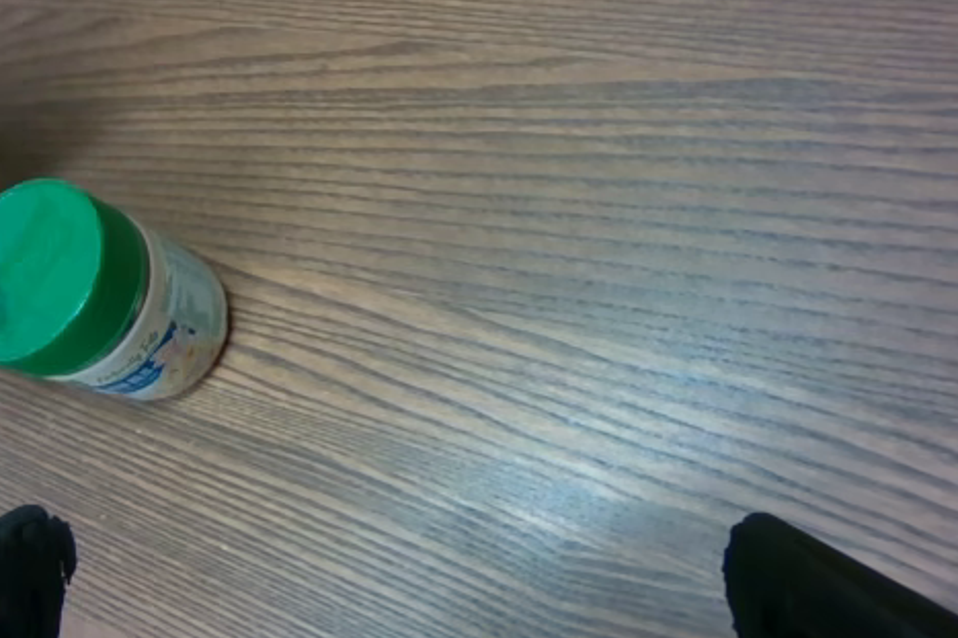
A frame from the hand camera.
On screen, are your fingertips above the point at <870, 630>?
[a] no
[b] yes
b

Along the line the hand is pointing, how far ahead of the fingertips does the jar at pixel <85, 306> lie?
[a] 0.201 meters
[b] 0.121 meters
b

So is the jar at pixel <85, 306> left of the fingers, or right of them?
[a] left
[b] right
a

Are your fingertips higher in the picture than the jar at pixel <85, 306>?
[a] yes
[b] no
b

